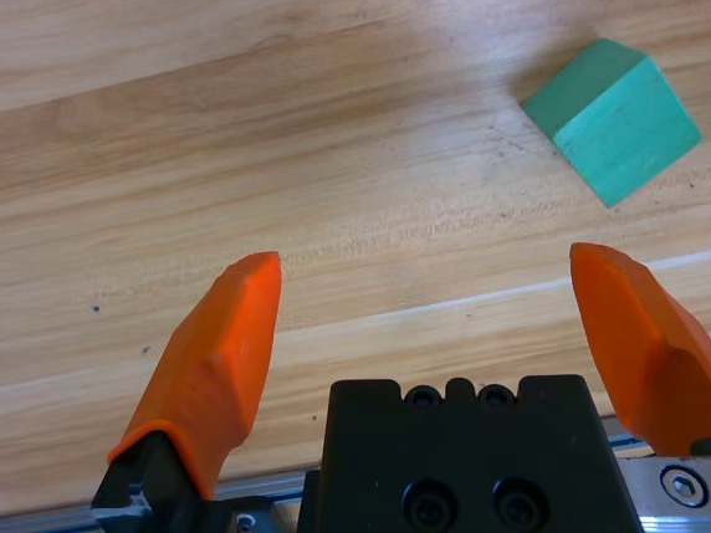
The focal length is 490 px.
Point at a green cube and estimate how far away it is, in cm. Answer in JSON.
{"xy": [609, 111], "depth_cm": 16.5}
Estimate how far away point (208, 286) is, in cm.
24.6
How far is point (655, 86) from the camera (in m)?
0.161
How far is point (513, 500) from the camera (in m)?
0.062
